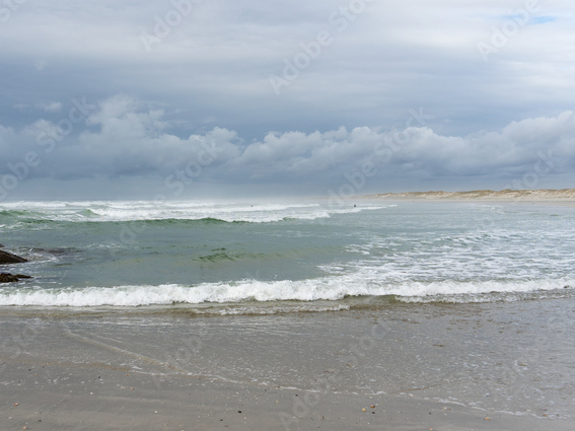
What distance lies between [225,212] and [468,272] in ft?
125

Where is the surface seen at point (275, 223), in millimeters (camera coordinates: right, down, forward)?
(-938, 581, 34872)

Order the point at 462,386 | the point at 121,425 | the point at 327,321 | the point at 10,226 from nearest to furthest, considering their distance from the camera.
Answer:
the point at 121,425 < the point at 462,386 < the point at 327,321 < the point at 10,226

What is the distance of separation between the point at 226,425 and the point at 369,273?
9491 millimetres

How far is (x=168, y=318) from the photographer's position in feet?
30.9

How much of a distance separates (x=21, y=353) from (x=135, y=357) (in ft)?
5.66

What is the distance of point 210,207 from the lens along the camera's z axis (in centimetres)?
6684

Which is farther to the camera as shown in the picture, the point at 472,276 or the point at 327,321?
the point at 472,276

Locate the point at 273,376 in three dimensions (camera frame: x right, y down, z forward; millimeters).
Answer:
(-194, 2025, 6244)

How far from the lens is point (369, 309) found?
1022cm

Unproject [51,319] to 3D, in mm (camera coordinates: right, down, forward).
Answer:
(-4553, 2012, 9239)

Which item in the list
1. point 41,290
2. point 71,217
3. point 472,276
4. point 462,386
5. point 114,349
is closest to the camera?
point 462,386

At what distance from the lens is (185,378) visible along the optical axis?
6.12 meters

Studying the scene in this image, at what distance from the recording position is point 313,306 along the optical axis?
34.2 feet

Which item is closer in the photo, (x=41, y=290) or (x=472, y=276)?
(x=41, y=290)

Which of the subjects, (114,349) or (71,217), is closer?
(114,349)

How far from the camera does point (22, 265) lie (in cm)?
1600

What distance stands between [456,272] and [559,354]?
6.86 m

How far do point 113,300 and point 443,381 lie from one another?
7.42 m

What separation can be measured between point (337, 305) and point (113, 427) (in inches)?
251

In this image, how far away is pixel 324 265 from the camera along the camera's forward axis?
50.6 ft

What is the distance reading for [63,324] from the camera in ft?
29.2

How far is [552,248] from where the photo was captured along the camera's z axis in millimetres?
19145
